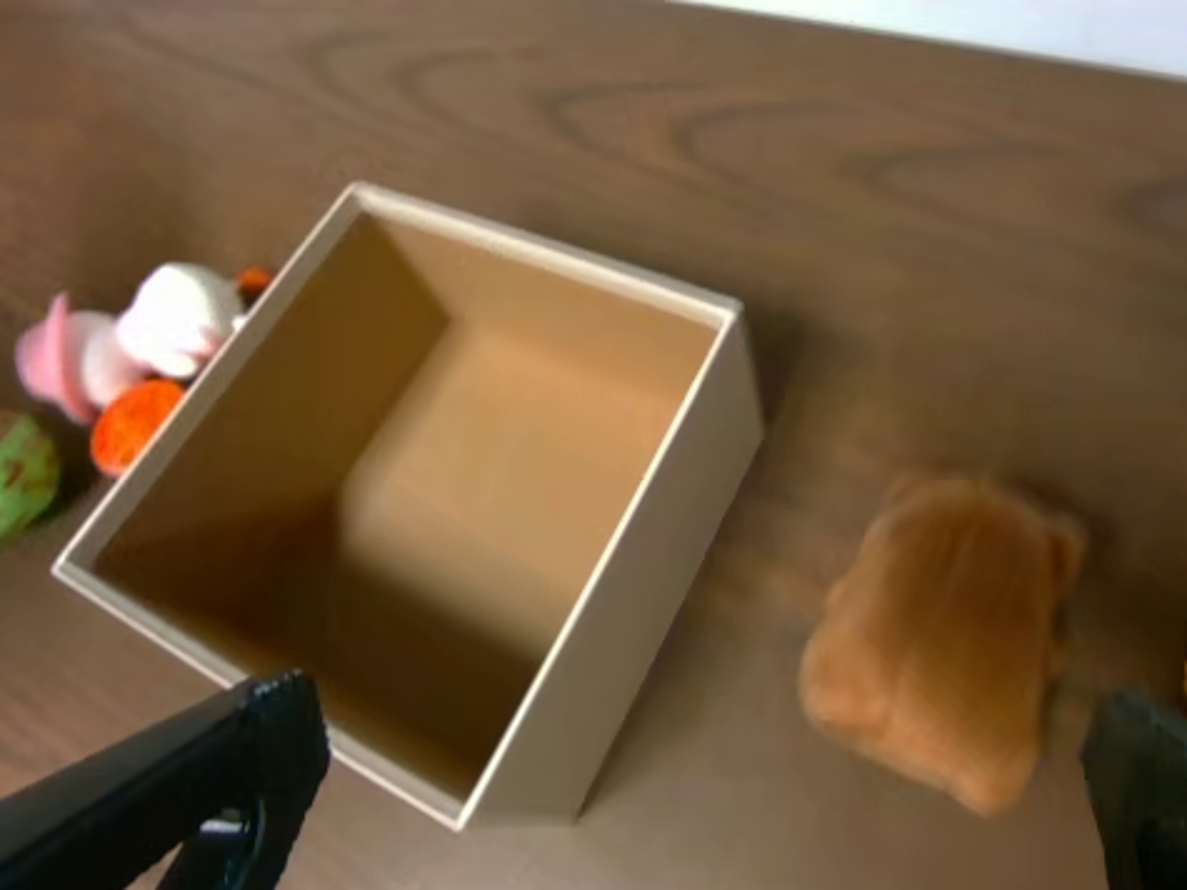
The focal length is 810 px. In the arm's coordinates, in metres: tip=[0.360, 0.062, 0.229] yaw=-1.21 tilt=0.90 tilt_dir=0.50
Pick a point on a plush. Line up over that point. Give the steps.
Plush: pixel (930, 651)
Going straight down, the gripper lands at: (808, 817)
Error right in the picture ≈ 0.044 m
Error up in the picture ≈ 0.044 m
Picture right, in the arm's axes = (cos(yaw), sin(yaw)) = (cos(-1.21), sin(-1.21)) = (0.353, -0.936)
Picture up, in the arm's axes = (-sin(yaw), cos(yaw)) = (0.936, 0.353)
Move = error right × picture right + error up × picture up = 0.044 × (0.353, -0.936) + 0.044 × (0.936, 0.353) = (0.057, -0.026) m
Goal = tip + move = (0.360, 0.062) + (0.057, -0.026) = (0.417, 0.036) m
Length of the move = √(0.057² + (-0.026)²) = 0.063 m
Lined up before the move (within 0.02 m)? 0.063 ≥ 0.02, so no
